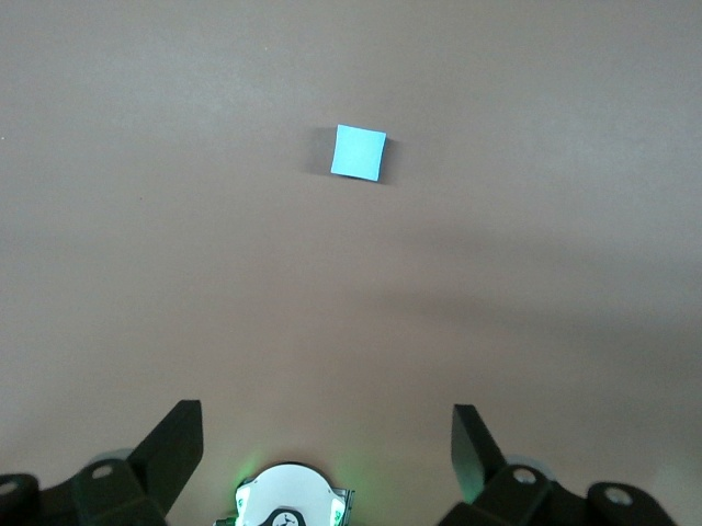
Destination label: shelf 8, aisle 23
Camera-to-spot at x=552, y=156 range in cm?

58.9 cm

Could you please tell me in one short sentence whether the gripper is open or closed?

The gripper is open.

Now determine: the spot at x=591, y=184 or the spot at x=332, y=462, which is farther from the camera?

the spot at x=332, y=462

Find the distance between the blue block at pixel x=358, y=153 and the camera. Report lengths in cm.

53.0 cm

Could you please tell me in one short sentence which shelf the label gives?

The label gives shelf 8.

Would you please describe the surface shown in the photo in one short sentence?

It is a plain, smooth, greyish-beige surface.

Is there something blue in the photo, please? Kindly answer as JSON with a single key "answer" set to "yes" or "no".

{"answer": "yes"}

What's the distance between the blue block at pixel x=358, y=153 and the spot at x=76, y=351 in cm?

53.1 cm

